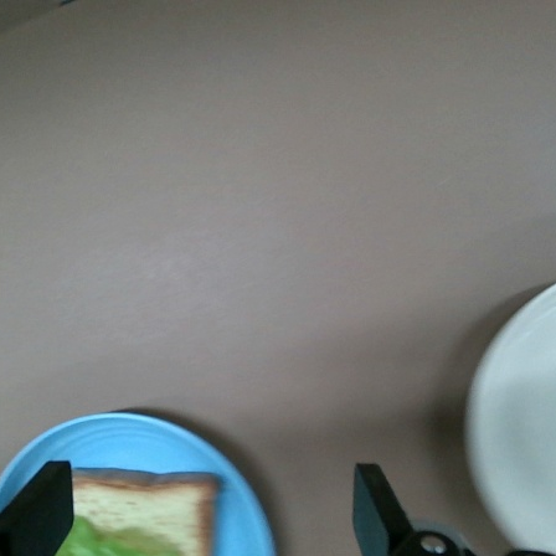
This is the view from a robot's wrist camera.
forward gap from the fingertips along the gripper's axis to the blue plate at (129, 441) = 15.5 centimeters
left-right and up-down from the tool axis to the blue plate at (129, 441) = Left by 6.9 centimeters, then down by 5.4 centimeters
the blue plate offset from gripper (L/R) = Left by 6.9 centimeters
